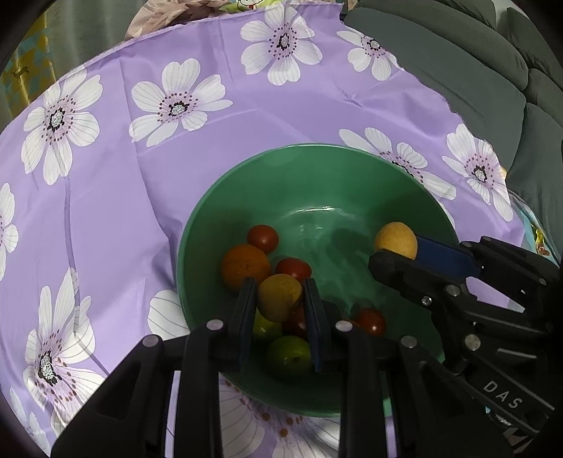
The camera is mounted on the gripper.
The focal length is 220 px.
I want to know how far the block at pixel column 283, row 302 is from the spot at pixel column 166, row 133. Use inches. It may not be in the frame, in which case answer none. none
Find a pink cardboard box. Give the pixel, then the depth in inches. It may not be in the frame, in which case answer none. none
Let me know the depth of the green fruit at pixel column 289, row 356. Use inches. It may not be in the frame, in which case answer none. 4.7 in
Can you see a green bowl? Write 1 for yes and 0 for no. 1
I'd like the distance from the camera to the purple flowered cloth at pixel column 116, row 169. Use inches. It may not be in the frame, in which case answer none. 11.0 in
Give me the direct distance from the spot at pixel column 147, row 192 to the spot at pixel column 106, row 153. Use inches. 8.3 in
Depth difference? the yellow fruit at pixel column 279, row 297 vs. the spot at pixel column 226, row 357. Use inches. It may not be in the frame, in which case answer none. 1.6 in
